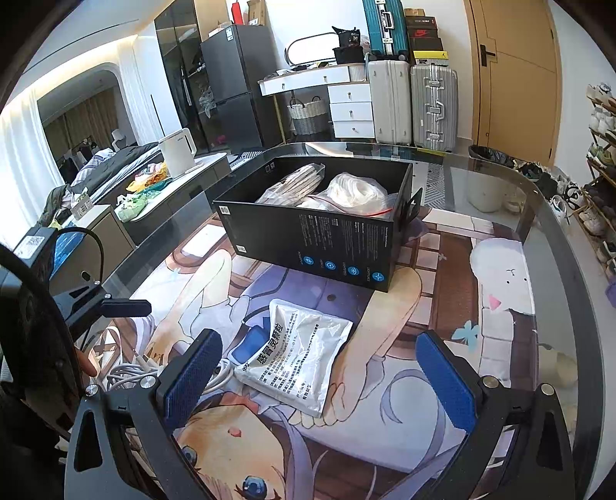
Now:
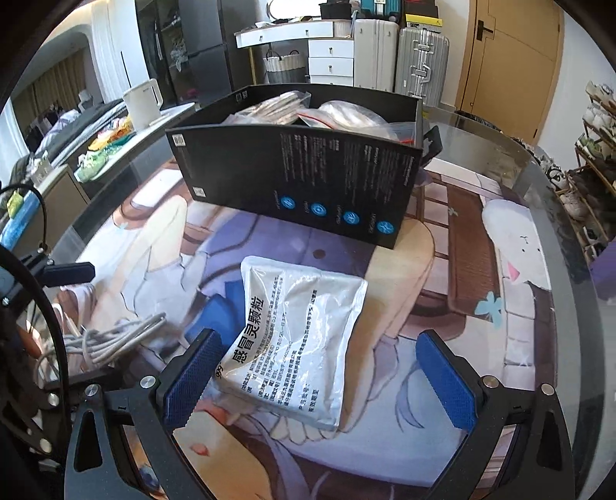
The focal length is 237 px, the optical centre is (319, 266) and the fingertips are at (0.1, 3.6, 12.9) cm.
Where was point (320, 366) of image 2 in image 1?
[314, 371]
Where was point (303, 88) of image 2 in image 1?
[319, 160]
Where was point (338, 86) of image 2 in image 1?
[348, 152]
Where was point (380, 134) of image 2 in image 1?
[371, 208]
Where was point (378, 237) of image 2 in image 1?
[375, 283]
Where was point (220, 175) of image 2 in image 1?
[257, 239]
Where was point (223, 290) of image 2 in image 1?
[261, 323]
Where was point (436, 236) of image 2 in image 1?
[424, 279]
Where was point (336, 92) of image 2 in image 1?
[344, 163]
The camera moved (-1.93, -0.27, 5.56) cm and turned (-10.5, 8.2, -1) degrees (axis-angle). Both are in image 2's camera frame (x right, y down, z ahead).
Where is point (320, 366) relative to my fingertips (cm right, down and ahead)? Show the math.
Same point in image 1: (314, 371)
Lens distortion: too large to triangulate
Depth ≈ 10.6 cm
Right of the camera ≈ 0.0 cm
Down from the camera ≈ 4.8 cm
From the fingertips = (right, down, depth) - fingertips = (0.0, 4.8, 10.6) - (0.1, 3.6, 12.9) = (-0.1, 1.2, -2.3) cm
Would the fingertips close on that exact spot? maybe
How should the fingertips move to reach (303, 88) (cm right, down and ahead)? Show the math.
Same point in image 1: (319, 160)
Lens distortion: too large to triangulate
Depth ≈ 17.8 cm
Right of the camera ≈ -1.5 cm
Down from the camera ≈ -16.9 cm
From the fingertips = (right, down, depth) - fingertips = (-1.5, -16.9, 17.8) - (0.1, 3.6, 12.9) = (-1.6, -20.5, 4.9) cm
Would the fingertips close on that exact spot? no
